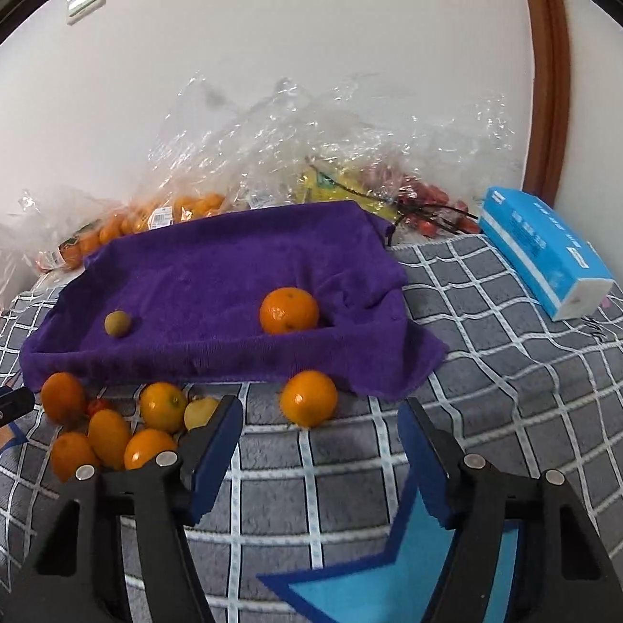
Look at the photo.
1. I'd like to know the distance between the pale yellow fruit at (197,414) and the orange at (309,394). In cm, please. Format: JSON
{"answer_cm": 6.8}
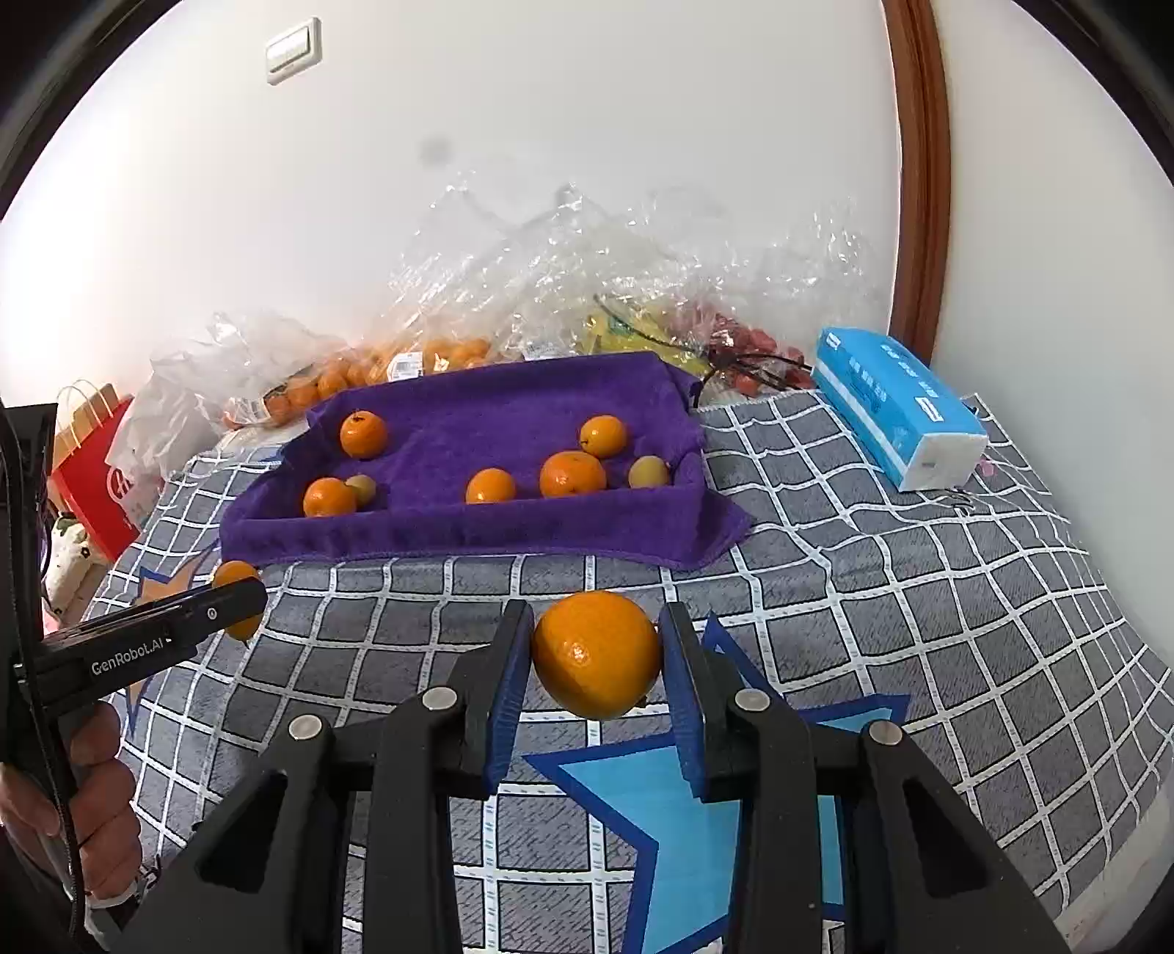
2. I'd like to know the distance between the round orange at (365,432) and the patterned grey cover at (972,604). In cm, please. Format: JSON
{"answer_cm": 46.6}
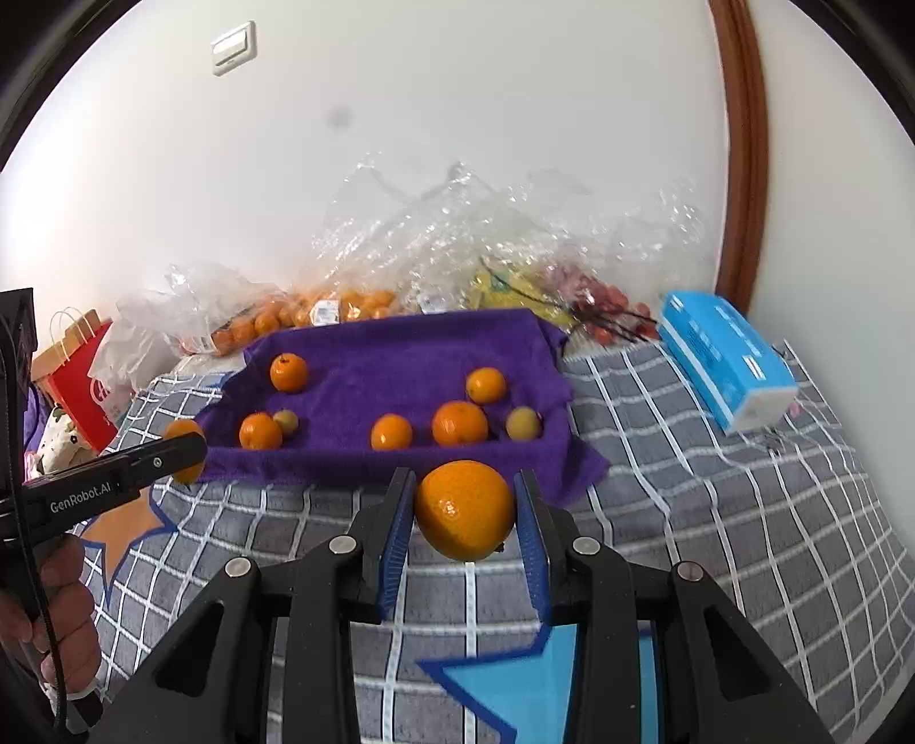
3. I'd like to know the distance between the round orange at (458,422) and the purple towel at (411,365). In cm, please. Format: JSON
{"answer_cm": 13.8}
